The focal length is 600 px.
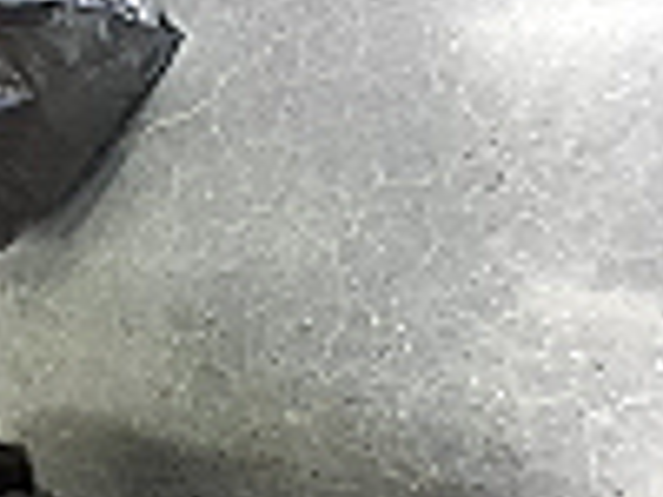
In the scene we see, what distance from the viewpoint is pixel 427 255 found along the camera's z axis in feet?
1.471

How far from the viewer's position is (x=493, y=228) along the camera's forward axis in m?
0.426

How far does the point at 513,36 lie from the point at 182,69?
29.9 cm

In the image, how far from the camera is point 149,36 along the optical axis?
0.533 meters

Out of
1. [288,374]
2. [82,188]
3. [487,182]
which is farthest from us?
[82,188]

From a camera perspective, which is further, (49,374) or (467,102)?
(49,374)

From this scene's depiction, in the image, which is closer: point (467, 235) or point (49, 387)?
point (467, 235)

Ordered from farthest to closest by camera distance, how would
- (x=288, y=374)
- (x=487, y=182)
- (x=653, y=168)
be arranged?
(x=288, y=374) → (x=487, y=182) → (x=653, y=168)

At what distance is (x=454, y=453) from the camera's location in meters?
0.442

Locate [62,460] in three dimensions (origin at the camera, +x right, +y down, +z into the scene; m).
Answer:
(-0.305, 0.242, 0.664)

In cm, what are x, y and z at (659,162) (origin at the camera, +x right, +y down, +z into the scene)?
(20.0, -5.3, 37.7)

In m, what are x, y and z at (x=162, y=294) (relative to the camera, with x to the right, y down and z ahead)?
(-0.165, 0.046, 0.579)

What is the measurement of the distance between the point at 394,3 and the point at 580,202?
0.202 m

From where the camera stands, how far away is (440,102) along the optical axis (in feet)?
1.449

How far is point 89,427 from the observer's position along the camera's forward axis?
64.0 centimetres

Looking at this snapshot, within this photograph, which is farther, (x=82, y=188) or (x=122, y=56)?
(x=82, y=188)

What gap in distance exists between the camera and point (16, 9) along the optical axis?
0.434 meters

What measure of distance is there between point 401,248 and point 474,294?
6.4 cm

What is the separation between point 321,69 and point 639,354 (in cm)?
31.0

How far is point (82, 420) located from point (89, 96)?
0.354 m

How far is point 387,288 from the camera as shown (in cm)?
46.4

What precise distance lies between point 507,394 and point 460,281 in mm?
85

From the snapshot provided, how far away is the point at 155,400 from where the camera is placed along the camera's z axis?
58.9 centimetres
